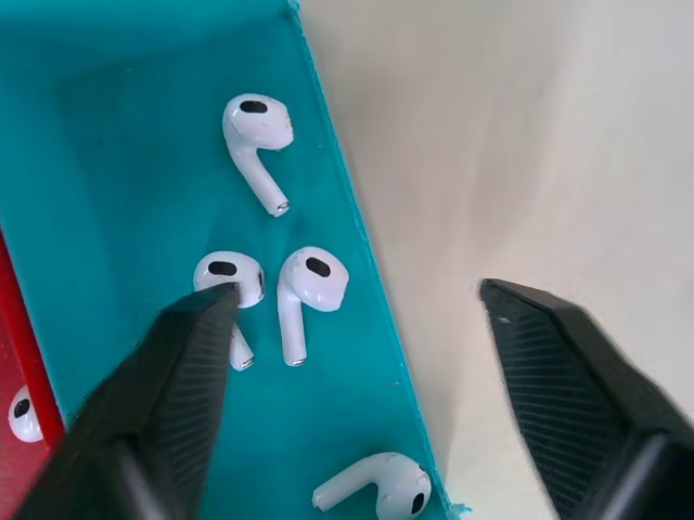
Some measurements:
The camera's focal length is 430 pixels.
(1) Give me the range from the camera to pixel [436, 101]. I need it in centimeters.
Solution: 14.9 centimeters
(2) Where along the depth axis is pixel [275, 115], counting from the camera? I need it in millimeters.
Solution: 135 millimeters
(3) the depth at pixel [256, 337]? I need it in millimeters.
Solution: 151 millimeters
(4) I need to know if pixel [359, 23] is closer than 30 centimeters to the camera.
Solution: yes
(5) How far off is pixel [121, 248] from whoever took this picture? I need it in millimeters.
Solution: 144 millimeters
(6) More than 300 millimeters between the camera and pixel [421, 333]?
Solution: no
